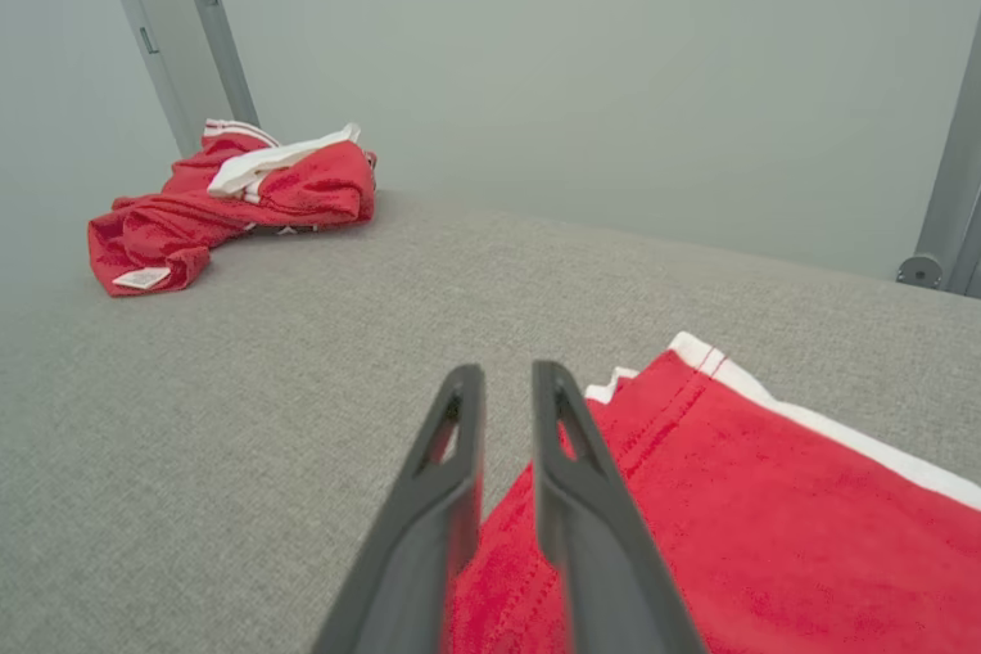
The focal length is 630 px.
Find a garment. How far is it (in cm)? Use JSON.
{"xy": [310, 190], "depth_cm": 42.1}
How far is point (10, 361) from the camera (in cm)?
36.2
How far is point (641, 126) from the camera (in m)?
0.571
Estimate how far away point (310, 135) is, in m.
0.881
